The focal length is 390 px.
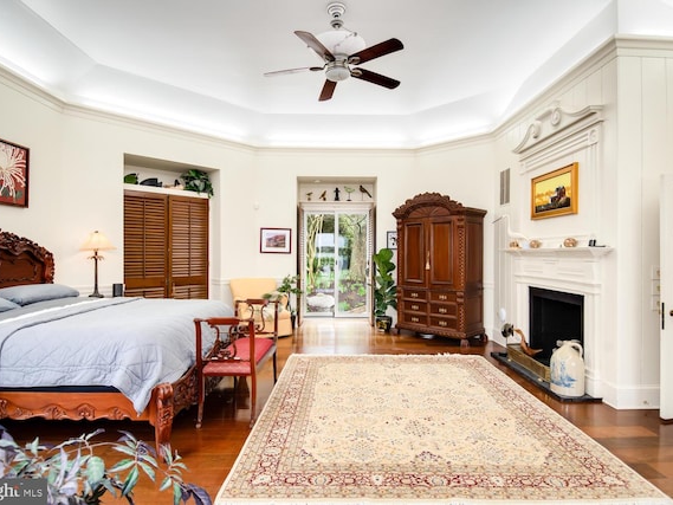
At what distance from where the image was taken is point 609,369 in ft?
10.8

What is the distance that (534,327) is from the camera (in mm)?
4427

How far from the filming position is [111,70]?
4689 mm

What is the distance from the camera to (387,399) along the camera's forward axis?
333 centimetres

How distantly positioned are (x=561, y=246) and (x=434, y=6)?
254cm

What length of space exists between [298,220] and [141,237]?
2.53 m

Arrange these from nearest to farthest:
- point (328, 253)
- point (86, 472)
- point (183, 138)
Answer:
point (86, 472)
point (183, 138)
point (328, 253)

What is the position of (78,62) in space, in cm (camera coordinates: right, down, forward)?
(-291, -215, 444)

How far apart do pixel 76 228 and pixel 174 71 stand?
228 cm

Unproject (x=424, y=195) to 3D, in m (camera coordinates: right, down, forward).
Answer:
(1.29, -0.83, 5.66)

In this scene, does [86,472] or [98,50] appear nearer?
[86,472]

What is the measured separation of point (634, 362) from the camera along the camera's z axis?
125 inches

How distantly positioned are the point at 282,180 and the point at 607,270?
4.83 meters

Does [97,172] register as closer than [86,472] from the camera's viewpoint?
No

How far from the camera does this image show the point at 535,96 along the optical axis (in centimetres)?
435

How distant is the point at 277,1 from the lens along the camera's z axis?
3.38m

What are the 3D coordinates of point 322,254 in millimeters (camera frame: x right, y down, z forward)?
(-272, 47, 7566)

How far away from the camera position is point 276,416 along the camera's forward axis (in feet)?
9.95

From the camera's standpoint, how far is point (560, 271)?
3809mm

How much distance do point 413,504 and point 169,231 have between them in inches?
202

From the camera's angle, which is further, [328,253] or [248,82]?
[328,253]

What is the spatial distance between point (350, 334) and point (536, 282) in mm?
2913

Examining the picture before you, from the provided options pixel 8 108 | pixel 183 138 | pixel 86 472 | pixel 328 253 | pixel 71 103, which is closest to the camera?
pixel 86 472
